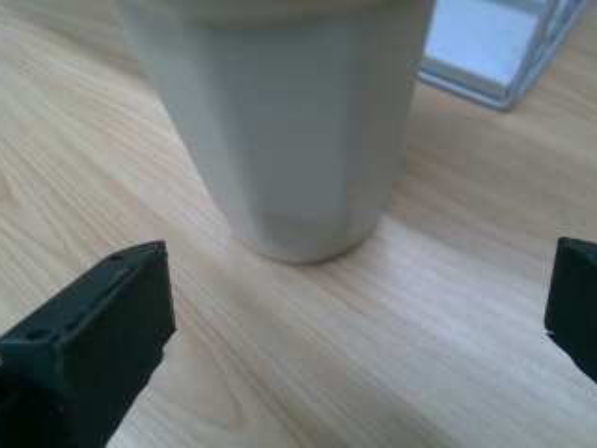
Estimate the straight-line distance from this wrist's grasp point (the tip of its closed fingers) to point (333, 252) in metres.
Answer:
0.05

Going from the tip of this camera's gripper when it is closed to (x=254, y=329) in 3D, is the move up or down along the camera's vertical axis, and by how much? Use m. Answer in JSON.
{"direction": "down", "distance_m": 0.033}

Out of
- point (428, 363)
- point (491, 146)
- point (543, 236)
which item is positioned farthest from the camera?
point (491, 146)

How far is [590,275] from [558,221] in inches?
4.31

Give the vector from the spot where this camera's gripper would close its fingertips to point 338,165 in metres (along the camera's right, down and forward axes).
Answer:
(-0.004, -0.024, 0.006)

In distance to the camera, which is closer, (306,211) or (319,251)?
(306,211)

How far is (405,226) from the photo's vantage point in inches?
6.69

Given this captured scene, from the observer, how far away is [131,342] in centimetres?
6.8

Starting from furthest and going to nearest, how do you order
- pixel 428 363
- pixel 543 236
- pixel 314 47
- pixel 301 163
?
pixel 543 236
pixel 428 363
pixel 301 163
pixel 314 47

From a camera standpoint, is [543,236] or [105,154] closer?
[543,236]

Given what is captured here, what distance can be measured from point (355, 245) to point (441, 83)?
11.3 centimetres

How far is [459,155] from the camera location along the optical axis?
189 mm

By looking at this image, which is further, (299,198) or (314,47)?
(299,198)

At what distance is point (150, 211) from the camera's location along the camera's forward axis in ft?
0.61

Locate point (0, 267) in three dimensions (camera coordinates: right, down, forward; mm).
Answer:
(-124, 18, 177)

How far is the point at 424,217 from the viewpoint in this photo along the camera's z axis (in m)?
0.17

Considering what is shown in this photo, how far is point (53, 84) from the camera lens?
0.818 ft

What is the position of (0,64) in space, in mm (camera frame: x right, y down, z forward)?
(-188, -101, 268)

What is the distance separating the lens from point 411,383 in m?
0.14

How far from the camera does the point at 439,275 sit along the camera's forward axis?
0.513 feet

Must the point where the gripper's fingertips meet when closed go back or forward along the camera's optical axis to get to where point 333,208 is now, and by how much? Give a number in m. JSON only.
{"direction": "forward", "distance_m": 0.021}

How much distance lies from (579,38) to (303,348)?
0.25m

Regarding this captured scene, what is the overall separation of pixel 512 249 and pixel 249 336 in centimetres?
11.0

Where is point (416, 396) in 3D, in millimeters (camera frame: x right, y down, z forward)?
(40, 58, 133)

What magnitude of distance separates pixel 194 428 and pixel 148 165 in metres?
0.12

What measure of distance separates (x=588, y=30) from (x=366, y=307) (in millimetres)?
235

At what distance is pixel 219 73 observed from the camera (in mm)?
91
